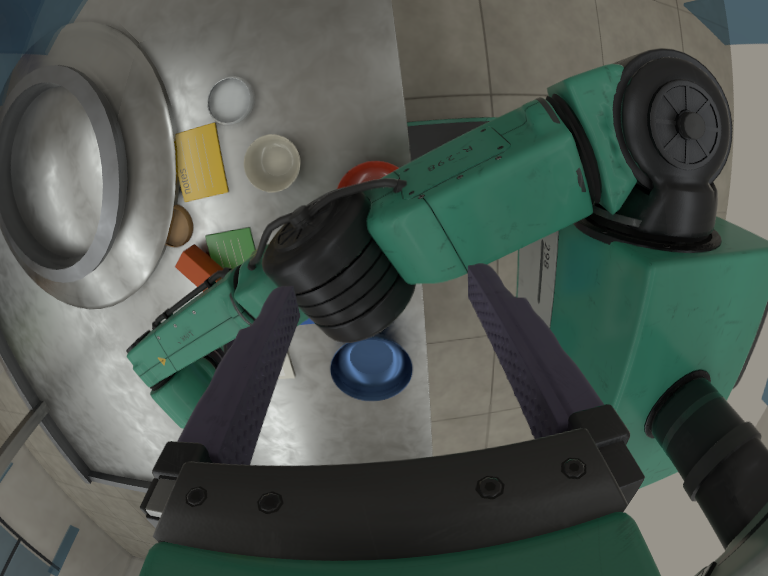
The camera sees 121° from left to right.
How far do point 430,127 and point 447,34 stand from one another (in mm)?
495

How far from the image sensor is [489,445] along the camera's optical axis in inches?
89.47

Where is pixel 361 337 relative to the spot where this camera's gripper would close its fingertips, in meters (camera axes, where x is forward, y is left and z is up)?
(0.086, 0.015, -0.033)

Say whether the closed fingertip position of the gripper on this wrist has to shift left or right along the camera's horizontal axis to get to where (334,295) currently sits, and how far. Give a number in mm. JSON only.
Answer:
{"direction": "left", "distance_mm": 30}

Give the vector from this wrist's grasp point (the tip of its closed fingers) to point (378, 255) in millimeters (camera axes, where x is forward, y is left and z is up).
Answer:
(65, 2, 23)

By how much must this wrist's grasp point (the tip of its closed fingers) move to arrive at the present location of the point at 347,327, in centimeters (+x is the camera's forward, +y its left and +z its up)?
(7.9, 2.4, -2.6)

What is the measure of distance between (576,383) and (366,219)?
0.171m

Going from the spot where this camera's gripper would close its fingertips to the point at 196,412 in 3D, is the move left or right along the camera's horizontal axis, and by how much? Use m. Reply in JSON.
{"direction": "left", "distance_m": 0.052}

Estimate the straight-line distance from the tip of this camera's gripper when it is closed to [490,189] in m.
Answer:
0.086

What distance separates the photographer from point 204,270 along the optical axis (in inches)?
27.49

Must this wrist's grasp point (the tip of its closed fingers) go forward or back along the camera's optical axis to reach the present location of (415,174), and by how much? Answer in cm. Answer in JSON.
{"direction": "forward", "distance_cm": 6.0}

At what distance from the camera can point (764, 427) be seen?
8.500ft

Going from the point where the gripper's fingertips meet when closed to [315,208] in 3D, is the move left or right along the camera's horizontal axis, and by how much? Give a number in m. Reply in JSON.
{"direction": "left", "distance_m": 0.045}

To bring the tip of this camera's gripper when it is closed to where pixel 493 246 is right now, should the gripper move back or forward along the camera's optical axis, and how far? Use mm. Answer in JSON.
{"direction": "forward", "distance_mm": 47}

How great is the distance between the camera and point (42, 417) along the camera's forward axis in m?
0.939

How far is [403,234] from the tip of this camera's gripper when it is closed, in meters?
0.058

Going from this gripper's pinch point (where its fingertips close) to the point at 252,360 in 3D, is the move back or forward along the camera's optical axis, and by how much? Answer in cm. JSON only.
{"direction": "back", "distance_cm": 5.6}

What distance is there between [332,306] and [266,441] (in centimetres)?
95.4

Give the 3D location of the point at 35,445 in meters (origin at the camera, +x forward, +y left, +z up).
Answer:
(2.473, 3.960, -1.790)

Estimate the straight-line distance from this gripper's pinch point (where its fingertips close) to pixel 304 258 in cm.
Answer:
6.6
